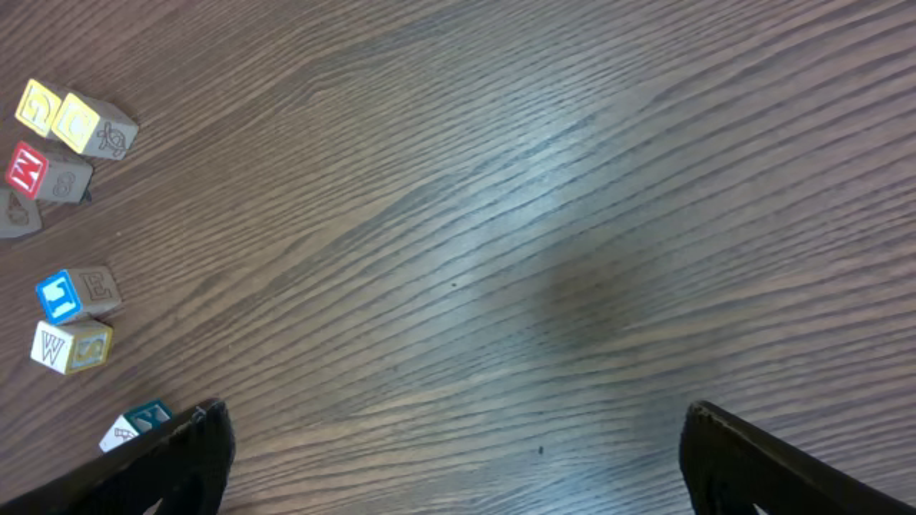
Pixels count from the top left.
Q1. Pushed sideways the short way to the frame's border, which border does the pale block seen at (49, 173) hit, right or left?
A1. Left.

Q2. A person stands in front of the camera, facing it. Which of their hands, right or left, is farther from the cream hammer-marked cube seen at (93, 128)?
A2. Left.

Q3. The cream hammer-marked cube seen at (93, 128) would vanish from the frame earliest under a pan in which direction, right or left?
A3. Right.

